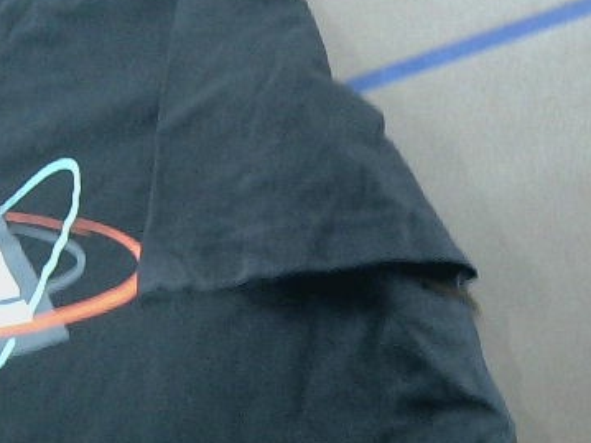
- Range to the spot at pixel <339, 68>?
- 41.1 centimetres.
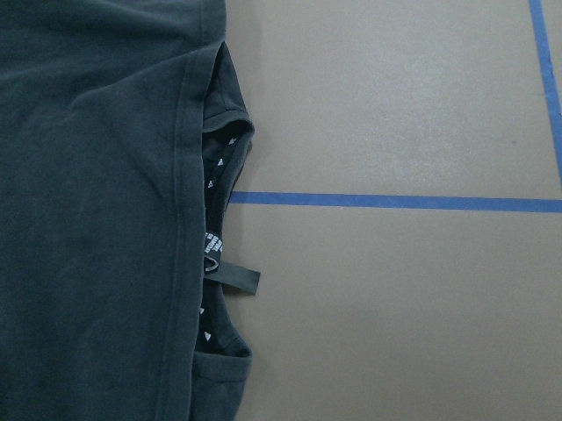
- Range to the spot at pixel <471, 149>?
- 31.4 centimetres.
